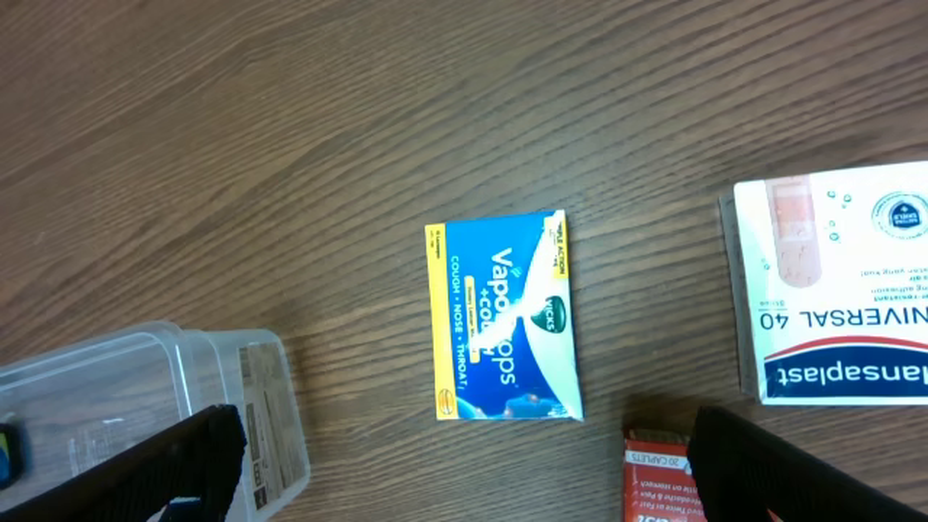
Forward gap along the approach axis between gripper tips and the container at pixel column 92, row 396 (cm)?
Around 21.7 cm.
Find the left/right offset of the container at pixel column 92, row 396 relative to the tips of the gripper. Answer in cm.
Left by 29.4 cm.
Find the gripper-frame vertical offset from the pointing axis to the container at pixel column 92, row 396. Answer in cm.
Down by 18.2 cm.
